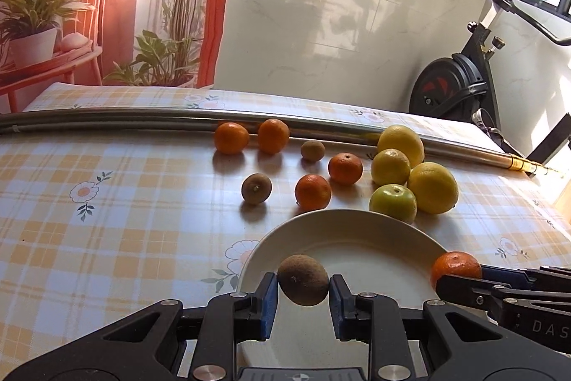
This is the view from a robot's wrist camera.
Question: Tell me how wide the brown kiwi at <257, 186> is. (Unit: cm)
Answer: approximately 2.9 cm

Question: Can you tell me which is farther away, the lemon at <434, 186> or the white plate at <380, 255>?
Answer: the lemon

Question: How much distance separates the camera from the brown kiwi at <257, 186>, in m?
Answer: approximately 0.281 m

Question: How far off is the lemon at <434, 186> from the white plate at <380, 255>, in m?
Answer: approximately 0.105 m

